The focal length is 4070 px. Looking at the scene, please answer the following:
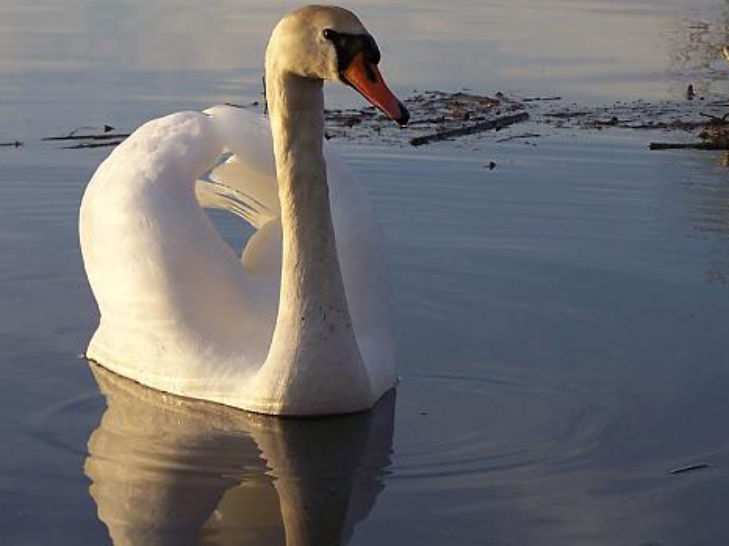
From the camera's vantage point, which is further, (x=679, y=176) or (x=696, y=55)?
(x=696, y=55)

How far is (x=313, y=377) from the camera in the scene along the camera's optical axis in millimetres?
14213

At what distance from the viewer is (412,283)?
17.4 metres

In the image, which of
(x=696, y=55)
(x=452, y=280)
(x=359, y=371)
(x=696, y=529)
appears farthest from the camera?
(x=696, y=55)

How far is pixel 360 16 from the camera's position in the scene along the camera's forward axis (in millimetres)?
30291

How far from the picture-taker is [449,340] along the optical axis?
1593 cm

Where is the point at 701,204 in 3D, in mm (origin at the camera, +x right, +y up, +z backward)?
(1610, 329, -19526)

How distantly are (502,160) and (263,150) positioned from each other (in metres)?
5.61

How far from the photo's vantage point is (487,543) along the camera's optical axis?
11.8 meters

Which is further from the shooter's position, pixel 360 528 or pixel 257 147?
pixel 257 147

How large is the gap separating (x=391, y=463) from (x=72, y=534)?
1.59 meters

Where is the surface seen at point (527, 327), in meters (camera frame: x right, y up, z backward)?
(0.64, -0.22, -16.05)

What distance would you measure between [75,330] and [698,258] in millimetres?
2952

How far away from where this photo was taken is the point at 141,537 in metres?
12.1

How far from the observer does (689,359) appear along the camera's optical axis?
597 inches

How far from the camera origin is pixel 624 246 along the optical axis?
1824 centimetres

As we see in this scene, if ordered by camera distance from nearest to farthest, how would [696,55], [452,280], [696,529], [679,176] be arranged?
[696,529], [452,280], [679,176], [696,55]

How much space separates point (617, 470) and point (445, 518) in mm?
934

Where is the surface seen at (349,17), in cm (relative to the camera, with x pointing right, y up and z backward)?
(-5, 85, -1364)

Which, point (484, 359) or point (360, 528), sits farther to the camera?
point (484, 359)

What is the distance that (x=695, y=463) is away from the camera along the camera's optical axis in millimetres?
13099

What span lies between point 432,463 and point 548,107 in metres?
10.8

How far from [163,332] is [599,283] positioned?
2.82m
